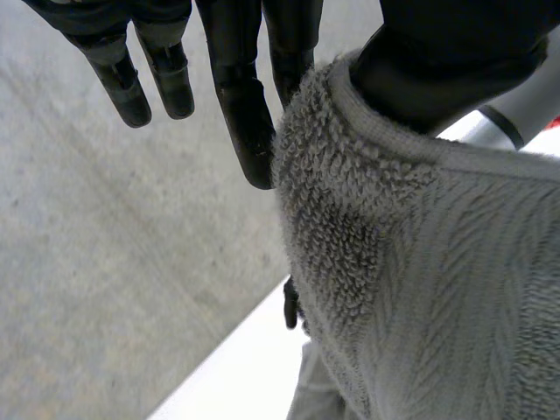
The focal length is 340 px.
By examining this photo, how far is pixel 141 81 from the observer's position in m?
0.82

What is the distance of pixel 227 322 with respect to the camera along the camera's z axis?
808mm

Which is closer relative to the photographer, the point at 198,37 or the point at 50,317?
the point at 50,317

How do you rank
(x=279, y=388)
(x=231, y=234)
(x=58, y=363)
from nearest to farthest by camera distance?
(x=279, y=388) → (x=58, y=363) → (x=231, y=234)

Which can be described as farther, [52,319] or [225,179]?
[225,179]

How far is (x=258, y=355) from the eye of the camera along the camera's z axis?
638mm

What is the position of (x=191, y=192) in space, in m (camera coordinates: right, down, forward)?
(-0.215, -0.048, 0.824)

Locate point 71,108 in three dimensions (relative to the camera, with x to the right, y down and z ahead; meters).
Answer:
(-0.449, -0.223, 0.729)

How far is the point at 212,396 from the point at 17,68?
2.472ft

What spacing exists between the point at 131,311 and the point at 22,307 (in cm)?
18.8

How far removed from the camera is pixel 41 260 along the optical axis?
2.136ft

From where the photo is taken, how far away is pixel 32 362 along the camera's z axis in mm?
615

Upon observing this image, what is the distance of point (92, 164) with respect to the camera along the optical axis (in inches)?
28.69

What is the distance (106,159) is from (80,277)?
25.5 cm

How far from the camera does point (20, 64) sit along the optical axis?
700 mm

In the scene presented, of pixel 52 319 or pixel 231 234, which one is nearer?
pixel 52 319

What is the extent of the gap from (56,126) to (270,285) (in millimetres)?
600

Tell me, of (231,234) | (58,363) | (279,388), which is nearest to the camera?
(279,388)

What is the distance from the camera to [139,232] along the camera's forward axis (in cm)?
74.8

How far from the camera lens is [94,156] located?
73.4 cm

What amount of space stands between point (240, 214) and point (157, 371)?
397 mm

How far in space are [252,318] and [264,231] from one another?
0.741 ft

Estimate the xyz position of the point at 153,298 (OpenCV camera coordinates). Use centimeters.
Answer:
(-27.4, 18.5, 73.6)
